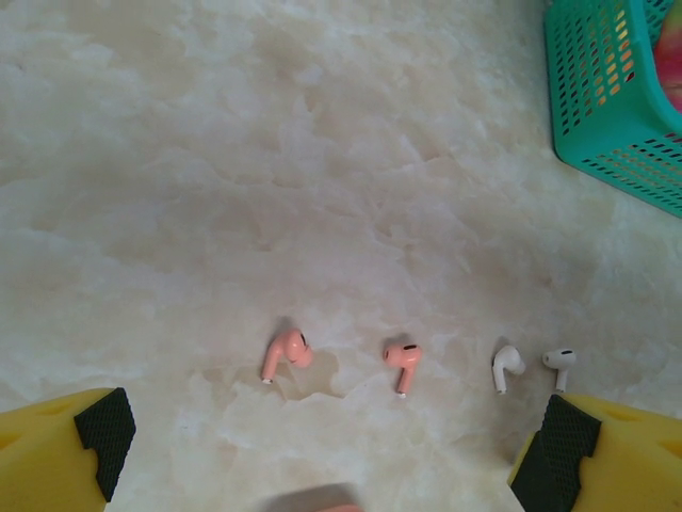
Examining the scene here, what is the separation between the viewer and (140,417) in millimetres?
196

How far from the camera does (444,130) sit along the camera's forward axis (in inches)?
13.38

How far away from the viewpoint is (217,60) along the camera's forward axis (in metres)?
0.270

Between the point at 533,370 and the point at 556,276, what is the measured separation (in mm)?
88

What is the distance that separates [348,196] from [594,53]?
26.8 centimetres

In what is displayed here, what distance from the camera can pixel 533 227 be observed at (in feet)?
1.155

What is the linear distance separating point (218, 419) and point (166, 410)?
26mm

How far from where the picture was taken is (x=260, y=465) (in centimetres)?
21.2

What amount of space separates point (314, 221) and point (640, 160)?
298 mm

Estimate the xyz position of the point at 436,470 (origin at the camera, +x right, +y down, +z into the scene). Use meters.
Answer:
(0.062, 0.128, 0.252)

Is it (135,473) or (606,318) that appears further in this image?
(606,318)

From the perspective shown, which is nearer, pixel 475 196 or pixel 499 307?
pixel 499 307

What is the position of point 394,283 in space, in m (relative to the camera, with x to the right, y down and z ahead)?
(0.040, 0.016, 0.278)

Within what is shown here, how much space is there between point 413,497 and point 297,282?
142mm

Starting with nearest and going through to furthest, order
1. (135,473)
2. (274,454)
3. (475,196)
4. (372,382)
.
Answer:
(135,473) < (274,454) < (372,382) < (475,196)

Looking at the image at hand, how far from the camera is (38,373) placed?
0.606 ft

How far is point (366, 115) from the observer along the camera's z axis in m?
0.309

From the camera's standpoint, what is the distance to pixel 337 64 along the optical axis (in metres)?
0.311

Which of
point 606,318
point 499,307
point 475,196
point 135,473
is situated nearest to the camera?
point 135,473

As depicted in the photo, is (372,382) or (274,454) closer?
(274,454)

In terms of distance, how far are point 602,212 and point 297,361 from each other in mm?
344

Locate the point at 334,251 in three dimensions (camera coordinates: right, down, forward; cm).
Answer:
(0.0, -0.5, 26.6)

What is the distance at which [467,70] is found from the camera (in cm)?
37.5
